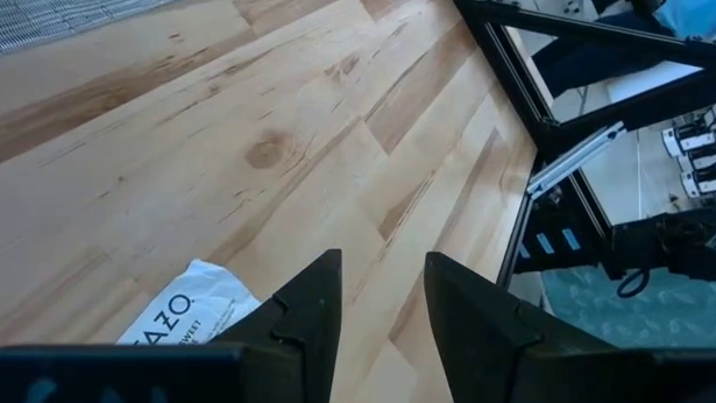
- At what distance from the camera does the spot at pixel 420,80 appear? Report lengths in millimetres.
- Approx. 408 millimetres.
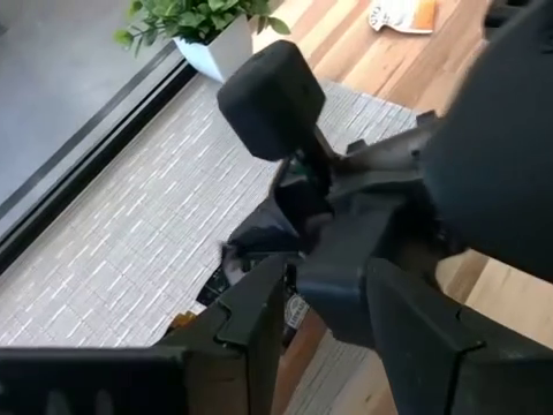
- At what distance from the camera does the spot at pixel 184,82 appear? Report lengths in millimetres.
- Approx. 493 millimetres.
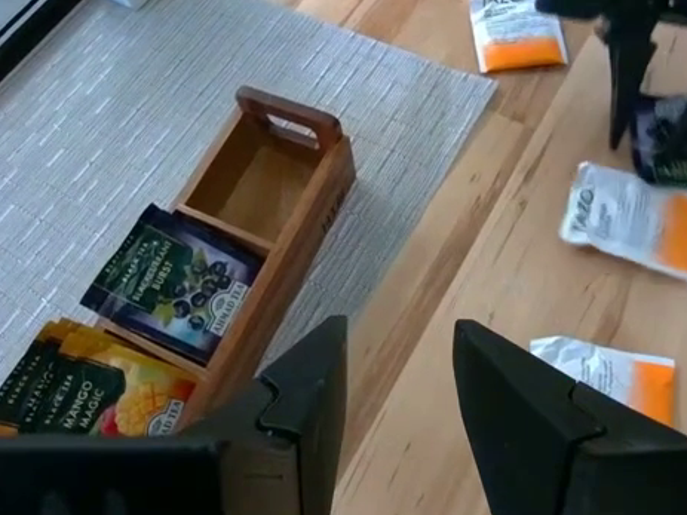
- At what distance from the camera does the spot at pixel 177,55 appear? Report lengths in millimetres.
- Approx. 402 millimetres.
